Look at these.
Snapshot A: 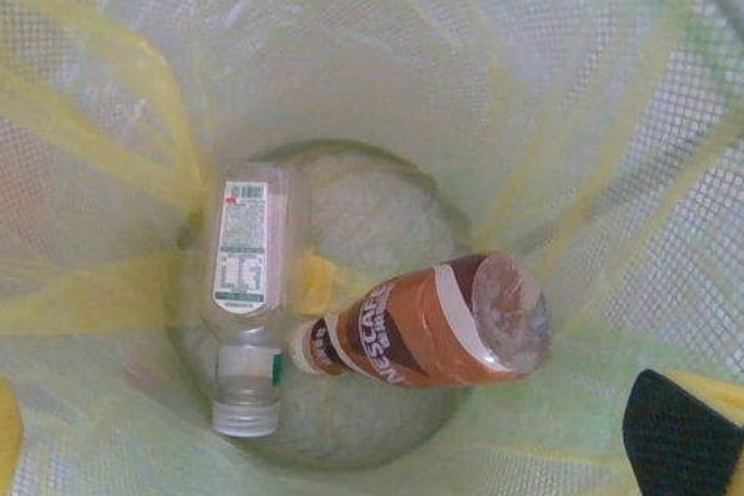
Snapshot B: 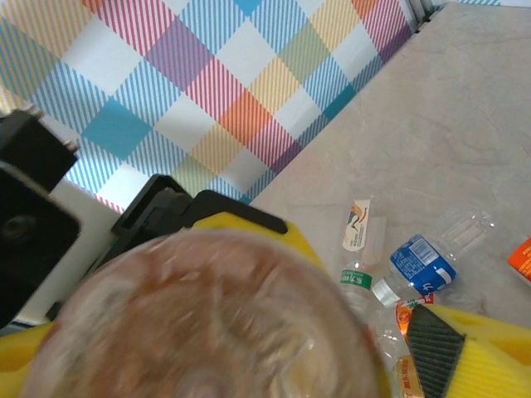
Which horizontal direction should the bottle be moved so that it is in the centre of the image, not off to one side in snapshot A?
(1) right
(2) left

1

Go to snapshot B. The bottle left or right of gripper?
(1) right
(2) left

1

